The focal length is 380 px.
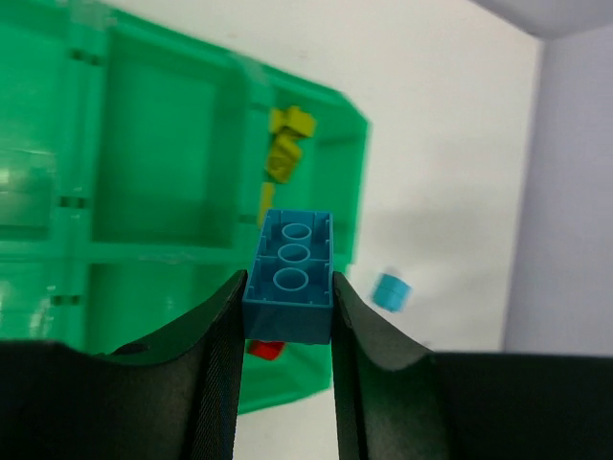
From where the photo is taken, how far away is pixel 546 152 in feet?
2.302

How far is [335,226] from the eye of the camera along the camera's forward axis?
0.384 m

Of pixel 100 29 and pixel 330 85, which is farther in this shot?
pixel 330 85

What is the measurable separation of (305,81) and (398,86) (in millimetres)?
176

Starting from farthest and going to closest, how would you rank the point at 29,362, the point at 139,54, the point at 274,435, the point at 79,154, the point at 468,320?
the point at 468,320
the point at 274,435
the point at 139,54
the point at 79,154
the point at 29,362

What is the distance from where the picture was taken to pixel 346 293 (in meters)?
0.118

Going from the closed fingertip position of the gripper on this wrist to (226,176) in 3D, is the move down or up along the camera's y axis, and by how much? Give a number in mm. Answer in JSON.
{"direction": "up", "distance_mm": 64}

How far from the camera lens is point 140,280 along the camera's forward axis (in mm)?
337

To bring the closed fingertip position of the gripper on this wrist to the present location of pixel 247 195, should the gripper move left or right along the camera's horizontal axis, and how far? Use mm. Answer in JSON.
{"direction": "left", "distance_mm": 40}

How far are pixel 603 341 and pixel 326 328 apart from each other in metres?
0.751

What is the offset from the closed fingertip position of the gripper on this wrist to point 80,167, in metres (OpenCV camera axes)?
(-0.134, -0.058, 0.082)

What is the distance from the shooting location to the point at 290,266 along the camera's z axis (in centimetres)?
14.2

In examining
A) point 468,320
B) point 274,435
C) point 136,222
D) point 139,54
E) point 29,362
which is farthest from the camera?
point 468,320

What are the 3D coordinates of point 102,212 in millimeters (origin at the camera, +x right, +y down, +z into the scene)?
(-167, -17, 308)

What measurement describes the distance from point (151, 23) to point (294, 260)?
0.807 feet

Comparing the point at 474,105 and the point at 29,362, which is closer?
the point at 29,362

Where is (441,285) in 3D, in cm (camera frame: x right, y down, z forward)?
(22.1, 8.6, 60.8)

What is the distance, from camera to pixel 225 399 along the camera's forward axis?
0.099 metres

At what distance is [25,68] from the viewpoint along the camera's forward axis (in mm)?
271

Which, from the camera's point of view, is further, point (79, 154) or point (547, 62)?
point (547, 62)

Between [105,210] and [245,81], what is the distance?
0.513 ft

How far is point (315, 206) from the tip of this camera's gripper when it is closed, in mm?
268

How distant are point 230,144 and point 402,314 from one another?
38.0 cm

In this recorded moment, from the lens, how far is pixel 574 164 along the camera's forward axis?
667 mm

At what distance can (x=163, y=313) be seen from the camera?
353mm

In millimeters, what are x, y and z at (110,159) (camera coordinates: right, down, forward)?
(-161, -60, 308)

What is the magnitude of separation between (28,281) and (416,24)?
51.4 cm
